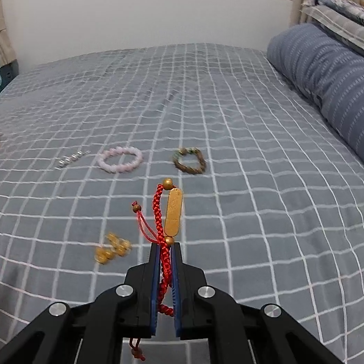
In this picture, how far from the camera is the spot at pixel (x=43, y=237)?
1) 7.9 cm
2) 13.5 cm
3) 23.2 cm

3)

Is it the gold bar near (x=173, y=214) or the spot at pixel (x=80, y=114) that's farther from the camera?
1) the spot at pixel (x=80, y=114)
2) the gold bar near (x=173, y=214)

1)

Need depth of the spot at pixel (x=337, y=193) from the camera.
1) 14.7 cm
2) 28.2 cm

2)

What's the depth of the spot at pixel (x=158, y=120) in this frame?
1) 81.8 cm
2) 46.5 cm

2)

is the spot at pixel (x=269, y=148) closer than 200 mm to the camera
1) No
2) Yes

1)

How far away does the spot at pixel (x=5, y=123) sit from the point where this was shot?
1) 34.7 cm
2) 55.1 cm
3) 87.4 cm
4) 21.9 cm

2)

